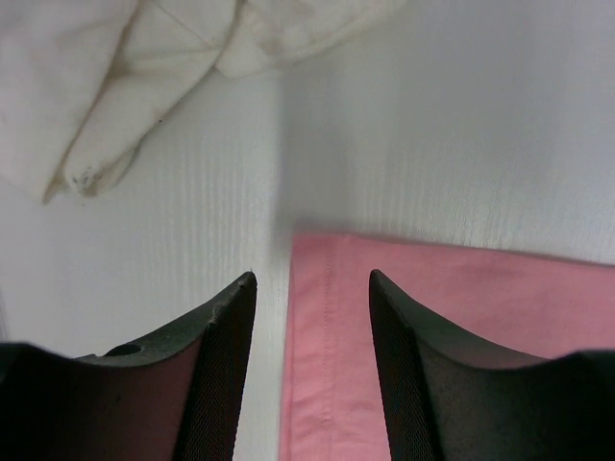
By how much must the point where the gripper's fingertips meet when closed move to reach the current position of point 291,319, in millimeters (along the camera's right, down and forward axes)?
(-9, 26, 45)

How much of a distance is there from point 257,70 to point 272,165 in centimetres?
4.1

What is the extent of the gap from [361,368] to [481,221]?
0.096m

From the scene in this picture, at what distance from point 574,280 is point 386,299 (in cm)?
11.0

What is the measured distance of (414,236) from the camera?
0.572ft

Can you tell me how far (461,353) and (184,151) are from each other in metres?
0.150

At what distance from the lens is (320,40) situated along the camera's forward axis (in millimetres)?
146

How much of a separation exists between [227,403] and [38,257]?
0.165 metres

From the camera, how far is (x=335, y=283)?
0.609ft

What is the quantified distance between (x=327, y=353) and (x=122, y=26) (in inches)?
6.69

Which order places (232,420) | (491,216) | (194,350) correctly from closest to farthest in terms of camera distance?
(194,350) → (232,420) → (491,216)

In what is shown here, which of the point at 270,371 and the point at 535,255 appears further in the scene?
the point at 270,371

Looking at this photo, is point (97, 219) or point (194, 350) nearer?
point (194, 350)

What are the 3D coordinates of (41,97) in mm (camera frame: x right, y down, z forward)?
(-109, -54, 149)

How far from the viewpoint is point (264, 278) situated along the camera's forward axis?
19.0cm

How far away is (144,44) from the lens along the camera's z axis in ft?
0.478

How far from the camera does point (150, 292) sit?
0.657ft

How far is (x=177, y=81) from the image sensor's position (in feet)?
0.509

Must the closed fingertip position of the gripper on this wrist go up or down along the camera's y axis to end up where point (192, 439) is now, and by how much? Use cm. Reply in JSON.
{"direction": "down", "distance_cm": 2.3}

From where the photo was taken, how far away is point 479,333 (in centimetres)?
18.3

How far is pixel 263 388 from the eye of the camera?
0.208 m

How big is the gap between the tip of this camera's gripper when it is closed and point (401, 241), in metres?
0.052

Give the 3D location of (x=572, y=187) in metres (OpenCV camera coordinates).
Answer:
(0.111, -0.019, 0.160)

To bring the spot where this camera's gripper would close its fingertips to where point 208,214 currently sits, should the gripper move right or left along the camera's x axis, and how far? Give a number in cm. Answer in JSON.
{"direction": "left", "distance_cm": 5.0}

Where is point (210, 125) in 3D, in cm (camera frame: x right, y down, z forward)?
(-4.7, -4.9, 17.2)

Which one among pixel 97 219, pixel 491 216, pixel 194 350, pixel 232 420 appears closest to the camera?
pixel 194 350
